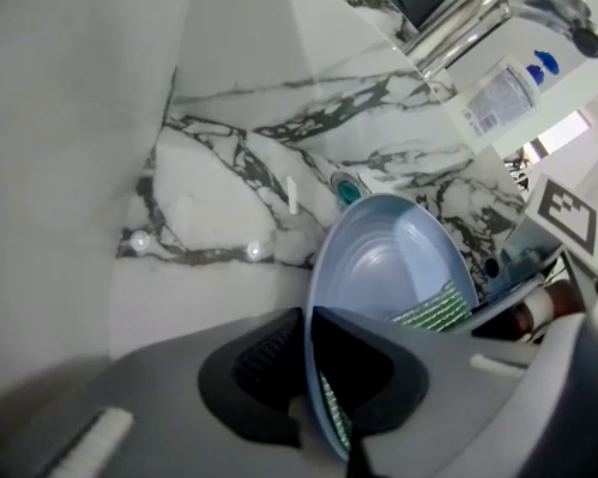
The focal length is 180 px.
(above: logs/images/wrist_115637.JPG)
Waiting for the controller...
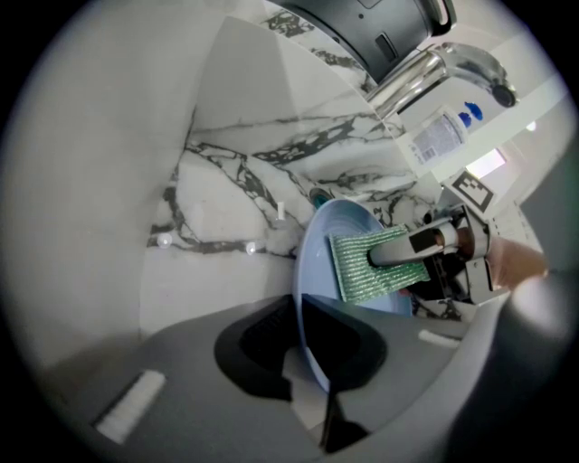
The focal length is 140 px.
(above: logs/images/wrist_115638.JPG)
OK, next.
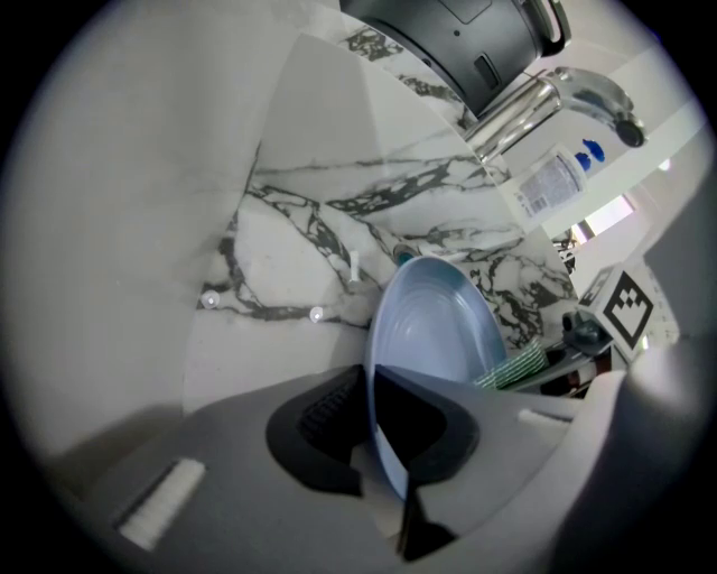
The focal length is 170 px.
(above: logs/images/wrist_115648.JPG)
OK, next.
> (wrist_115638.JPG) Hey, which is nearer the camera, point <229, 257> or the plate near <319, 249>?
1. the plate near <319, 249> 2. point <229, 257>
2
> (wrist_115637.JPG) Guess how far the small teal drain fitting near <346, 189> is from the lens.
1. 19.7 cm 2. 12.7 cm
1
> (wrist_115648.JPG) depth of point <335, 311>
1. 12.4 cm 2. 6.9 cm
1
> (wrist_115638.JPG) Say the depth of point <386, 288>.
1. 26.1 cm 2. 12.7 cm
2
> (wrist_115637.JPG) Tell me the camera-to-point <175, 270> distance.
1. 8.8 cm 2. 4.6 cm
1
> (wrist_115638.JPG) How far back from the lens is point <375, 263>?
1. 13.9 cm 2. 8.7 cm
1
